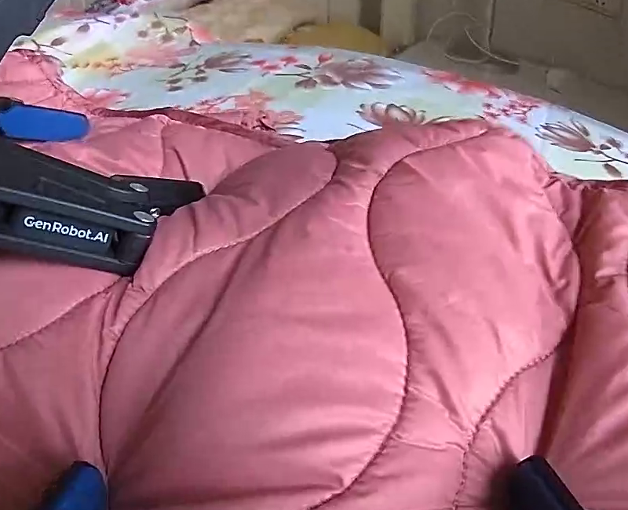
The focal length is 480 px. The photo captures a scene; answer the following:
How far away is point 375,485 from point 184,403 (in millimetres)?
46

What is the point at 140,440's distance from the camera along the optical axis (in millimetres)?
102

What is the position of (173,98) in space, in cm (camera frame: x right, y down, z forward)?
(-11.1, -12.9, 36.6)

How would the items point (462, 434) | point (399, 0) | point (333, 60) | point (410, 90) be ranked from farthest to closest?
point (399, 0), point (333, 60), point (410, 90), point (462, 434)

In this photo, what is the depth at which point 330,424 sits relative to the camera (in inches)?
3.89

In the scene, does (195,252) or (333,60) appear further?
(333,60)

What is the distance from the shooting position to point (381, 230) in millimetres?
140

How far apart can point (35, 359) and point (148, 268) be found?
0.04 metres

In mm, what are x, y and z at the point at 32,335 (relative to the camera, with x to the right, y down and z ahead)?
(-80, 20, 120)

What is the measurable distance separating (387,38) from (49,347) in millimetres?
1057

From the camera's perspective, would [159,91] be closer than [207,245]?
No

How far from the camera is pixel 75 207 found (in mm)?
130

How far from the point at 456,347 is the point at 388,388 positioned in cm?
2.1

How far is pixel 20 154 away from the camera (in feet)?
0.43

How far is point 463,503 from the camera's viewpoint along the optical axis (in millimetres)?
93

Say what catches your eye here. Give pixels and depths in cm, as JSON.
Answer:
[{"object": "large pink quilted coat", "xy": [347, 364], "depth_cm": 10.9}]

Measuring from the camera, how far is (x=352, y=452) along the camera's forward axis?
9.5cm

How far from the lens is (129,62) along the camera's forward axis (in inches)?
17.35
